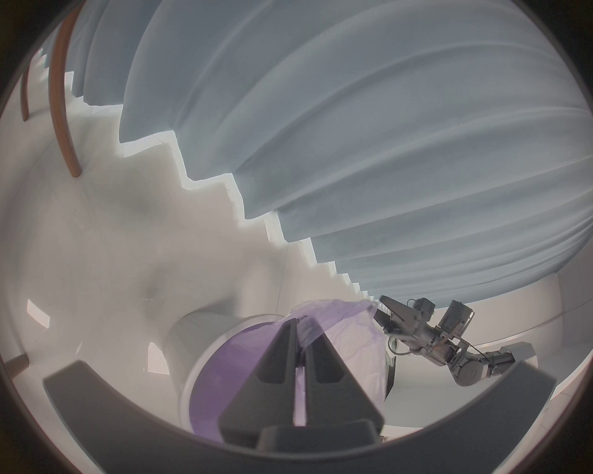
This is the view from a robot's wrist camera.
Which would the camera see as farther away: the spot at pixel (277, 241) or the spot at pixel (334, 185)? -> the spot at pixel (277, 241)
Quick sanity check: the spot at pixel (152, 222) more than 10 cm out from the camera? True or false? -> true
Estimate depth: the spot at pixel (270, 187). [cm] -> approx. 37.7 cm
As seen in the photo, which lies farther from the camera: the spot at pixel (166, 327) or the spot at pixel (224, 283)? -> the spot at pixel (224, 283)
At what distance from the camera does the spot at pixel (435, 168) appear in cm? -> approx. 26.0 cm
